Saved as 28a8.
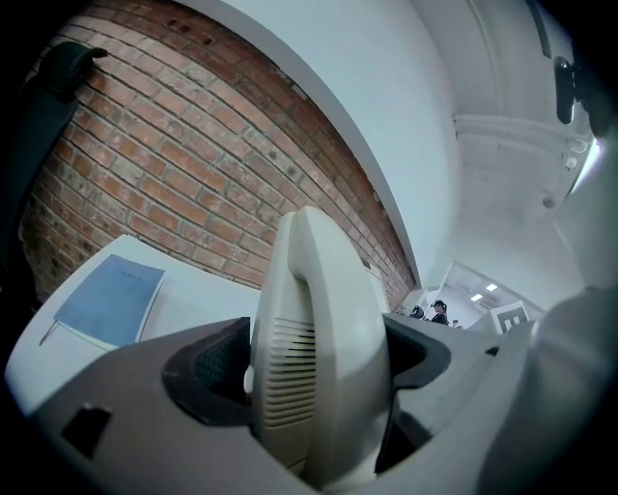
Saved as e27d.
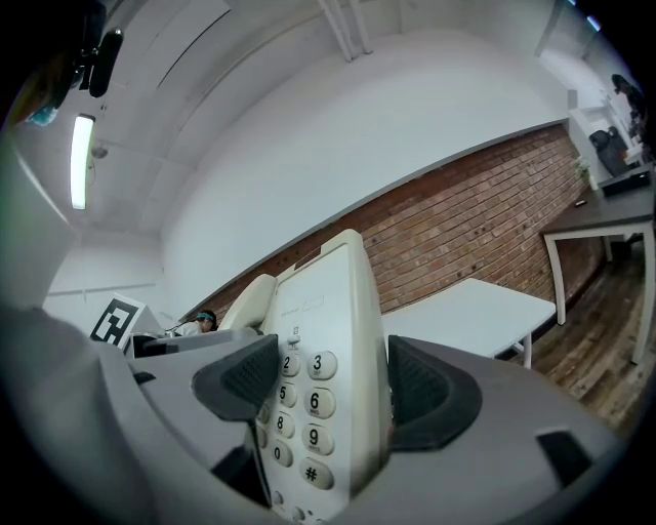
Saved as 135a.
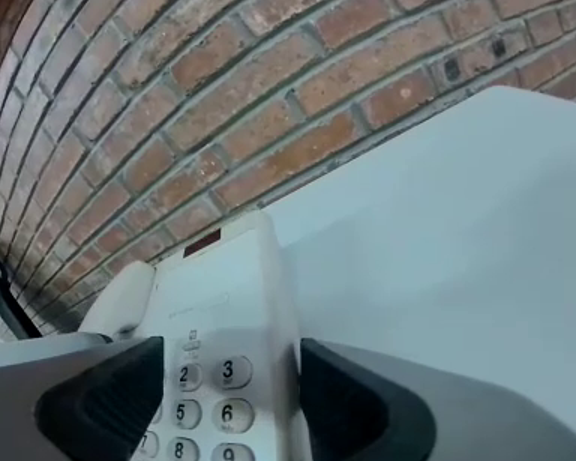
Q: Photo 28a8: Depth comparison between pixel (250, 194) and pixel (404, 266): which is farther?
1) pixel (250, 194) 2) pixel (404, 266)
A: 2
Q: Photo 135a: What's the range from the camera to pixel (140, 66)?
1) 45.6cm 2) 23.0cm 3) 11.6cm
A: 2
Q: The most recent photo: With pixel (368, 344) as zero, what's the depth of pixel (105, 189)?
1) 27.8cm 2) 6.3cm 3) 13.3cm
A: 3
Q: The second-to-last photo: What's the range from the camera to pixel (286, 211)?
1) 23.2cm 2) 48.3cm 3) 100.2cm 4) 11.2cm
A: 3
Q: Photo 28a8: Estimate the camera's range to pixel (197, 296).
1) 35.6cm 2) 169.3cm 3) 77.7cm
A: 1
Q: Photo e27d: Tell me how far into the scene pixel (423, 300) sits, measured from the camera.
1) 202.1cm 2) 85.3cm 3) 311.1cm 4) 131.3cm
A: 2
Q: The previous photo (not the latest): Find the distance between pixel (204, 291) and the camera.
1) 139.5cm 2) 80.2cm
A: 1
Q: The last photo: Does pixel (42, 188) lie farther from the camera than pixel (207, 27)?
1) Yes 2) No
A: 1
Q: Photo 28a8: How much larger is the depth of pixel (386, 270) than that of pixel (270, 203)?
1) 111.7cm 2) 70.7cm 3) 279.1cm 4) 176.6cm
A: 2
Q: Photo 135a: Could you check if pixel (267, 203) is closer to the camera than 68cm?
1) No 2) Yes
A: 2
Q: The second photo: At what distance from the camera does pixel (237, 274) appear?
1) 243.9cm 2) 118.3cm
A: 2
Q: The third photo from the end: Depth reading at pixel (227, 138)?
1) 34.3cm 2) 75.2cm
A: 1
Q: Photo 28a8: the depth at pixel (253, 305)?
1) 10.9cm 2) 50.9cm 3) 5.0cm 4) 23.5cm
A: 2
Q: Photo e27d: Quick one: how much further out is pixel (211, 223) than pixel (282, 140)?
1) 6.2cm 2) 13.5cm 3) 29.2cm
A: 3
